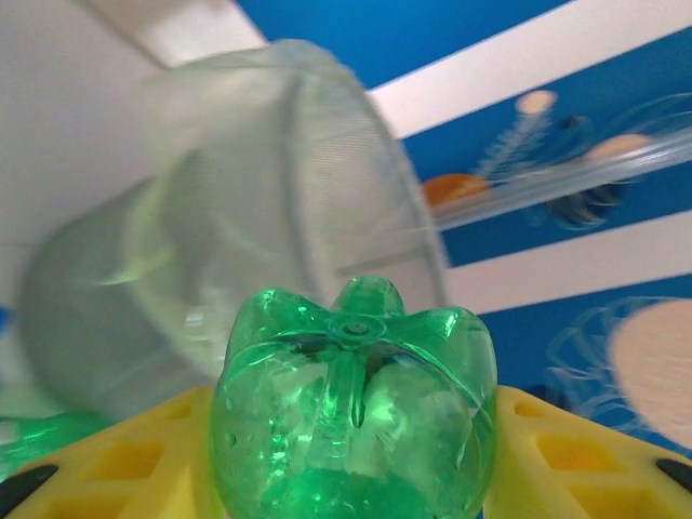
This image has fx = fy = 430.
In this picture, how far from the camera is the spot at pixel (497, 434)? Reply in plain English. The depth is 79 mm.
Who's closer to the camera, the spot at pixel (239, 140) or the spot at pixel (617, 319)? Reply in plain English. The spot at pixel (239, 140), by the look of it.
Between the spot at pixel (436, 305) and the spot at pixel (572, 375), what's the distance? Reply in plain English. 490 mm or so.
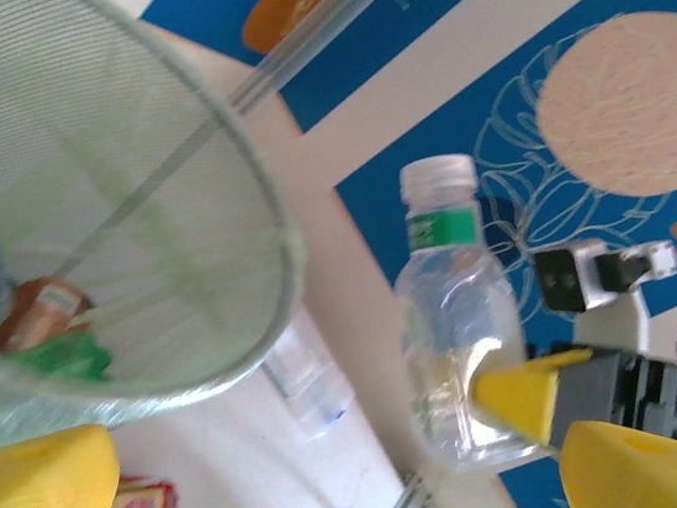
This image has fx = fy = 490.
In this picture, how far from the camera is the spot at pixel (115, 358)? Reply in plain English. The depth is 367 mm.
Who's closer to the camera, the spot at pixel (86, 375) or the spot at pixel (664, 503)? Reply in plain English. The spot at pixel (664, 503), by the look of it.
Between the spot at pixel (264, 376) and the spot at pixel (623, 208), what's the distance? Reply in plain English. 535 mm or so.
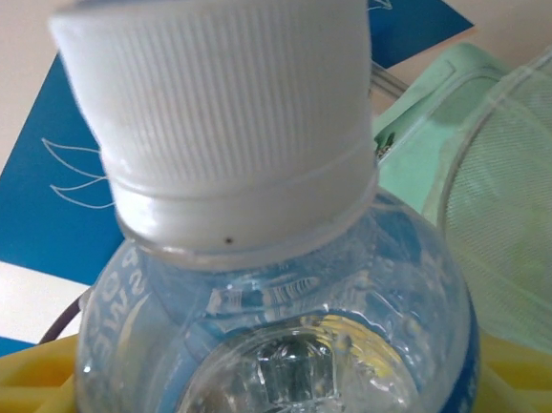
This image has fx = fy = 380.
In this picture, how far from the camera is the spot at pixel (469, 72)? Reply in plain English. The depth is 456 mm.
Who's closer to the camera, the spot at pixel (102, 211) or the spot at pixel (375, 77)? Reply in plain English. The spot at pixel (102, 211), by the look of it.
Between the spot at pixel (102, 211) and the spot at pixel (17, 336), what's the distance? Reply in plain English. 268 mm or so.
